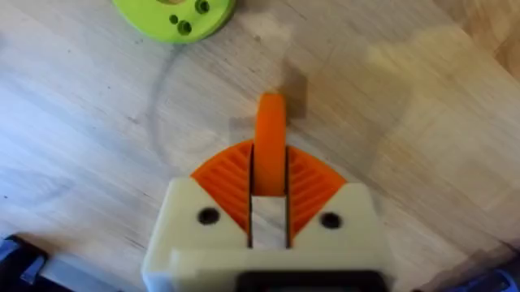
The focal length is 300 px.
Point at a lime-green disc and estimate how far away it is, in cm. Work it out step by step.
Pixel: (181, 23)
Opposite edges: (128, 21), (225, 21)
Apparent span = 225 − 128 = 97 px
True span ≈ 6.7 cm
Depth = focal length × true span ÷ apparent span = 300 × 6.7 ÷ 97 = 20.7 cm
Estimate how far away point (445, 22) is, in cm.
21.5
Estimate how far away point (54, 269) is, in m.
0.34
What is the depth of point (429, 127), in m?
0.25
